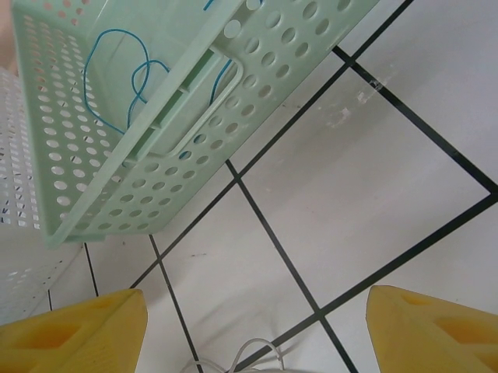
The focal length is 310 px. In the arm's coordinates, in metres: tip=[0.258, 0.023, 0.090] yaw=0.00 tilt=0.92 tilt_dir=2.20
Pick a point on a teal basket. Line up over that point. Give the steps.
Teal basket: pixel (106, 182)
Going straight down, the gripper lands at: (353, 285)
Gap right in the picture ≈ -0.093 m
Gap up in the picture ≈ 0.054 m
Picture right, in the arm's axes = (cos(yaw), sin(yaw)) = (cos(0.00), sin(0.00)) = (1.000, 0.000)
Picture up, in the arm's axes = (-sin(yaw), cos(yaw)) = (0.000, 1.000)
Move = gap right * picture right + gap up * picture up = -0.093 * (1.000, 0.000) + 0.054 * (0.000, 1.000) = (-0.093, 0.054) m
New position = tip + move = (0.258, 0.023) + (-0.093, 0.054) = (0.165, 0.077) m
Length of the move = sqrt((-0.093)^2 + 0.054^2) = 0.108 m
Already lined up (within 0.02 m)? 0.108 >= 0.02, so no
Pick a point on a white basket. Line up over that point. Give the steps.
White basket: pixel (29, 268)
Going straight down, the gripper lands at: (353, 285)
Gap right in the picture ≈ -0.290 m
Gap up in the picture ≈ 0.010 m
Picture right, in the arm's axes = (cos(yaw), sin(yaw)) = (cos(0.00), sin(0.00)) = (1.000, 0.000)
Picture up, in the arm's axes = (-sin(yaw), cos(yaw)) = (0.000, 1.000)
Move = gap right * picture right + gap up * picture up = -0.290 * (1.000, 0.000) + 0.010 * (0.000, 1.000) = (-0.290, 0.010) m
New position = tip + move = (0.258, 0.023) + (-0.290, 0.010) = (-0.032, 0.033) m
Length of the move = sqrt((-0.290)^2 + 0.010^2) = 0.290 m
Already lined up (within 0.02 m)? 0.290 >= 0.02, so no
